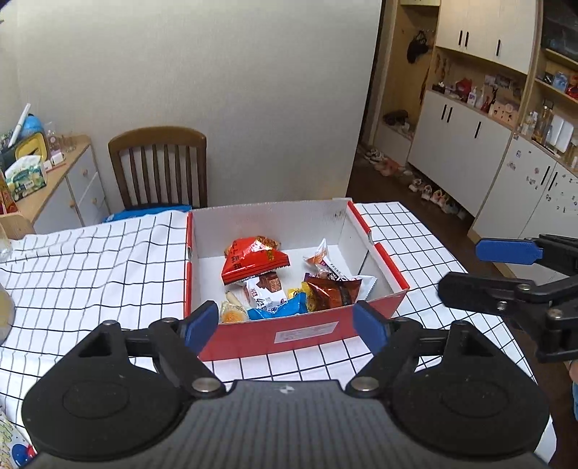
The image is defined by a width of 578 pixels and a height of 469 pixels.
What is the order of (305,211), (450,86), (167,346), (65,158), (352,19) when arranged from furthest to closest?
(450,86)
(352,19)
(65,158)
(305,211)
(167,346)

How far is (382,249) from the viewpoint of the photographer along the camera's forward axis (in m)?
0.374

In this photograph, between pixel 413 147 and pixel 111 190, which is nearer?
pixel 111 190

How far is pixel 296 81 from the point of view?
995mm

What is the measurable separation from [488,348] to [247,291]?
13.81 inches

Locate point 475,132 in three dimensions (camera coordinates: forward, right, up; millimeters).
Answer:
(1568, 1464, 825)

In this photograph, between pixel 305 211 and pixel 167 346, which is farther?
pixel 305 211

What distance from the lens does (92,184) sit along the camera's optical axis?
34.65 inches

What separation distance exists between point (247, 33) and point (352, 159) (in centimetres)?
81.7

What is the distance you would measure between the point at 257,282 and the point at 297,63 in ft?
3.168

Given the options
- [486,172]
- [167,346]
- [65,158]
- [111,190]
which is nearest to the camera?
[167,346]

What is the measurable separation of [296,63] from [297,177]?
567 millimetres

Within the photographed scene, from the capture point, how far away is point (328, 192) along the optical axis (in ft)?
4.733

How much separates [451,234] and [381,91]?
172.5 centimetres

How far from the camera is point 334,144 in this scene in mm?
1254

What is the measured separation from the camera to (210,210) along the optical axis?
40.8 cm

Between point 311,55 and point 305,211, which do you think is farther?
point 311,55

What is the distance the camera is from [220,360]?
328 mm

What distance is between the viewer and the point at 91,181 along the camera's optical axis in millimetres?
877

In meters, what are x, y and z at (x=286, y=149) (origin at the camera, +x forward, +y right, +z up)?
(1.207, 0.007, 0.420)

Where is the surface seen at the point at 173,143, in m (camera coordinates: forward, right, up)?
(0.949, -0.438, 0.383)

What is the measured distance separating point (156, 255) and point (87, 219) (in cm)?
63.7

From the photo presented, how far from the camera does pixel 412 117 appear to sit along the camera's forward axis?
8.081 feet
